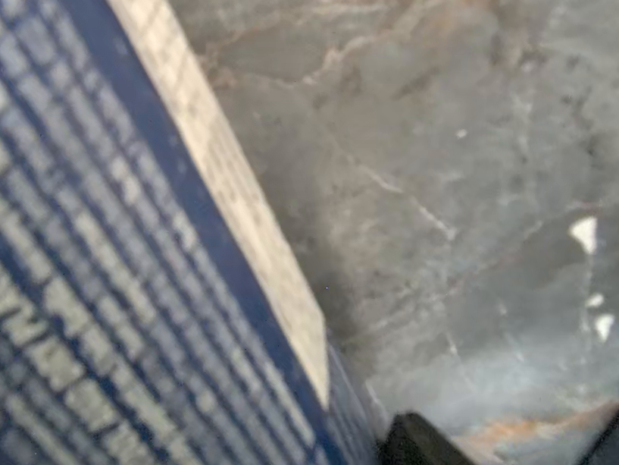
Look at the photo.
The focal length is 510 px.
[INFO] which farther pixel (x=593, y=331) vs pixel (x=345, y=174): pixel (x=593, y=331)
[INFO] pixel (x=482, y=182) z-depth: 0.102 meters
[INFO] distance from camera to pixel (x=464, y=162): 0.098 meters
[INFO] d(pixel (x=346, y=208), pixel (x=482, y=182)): 0.024 meters
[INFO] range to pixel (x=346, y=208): 0.095 meters
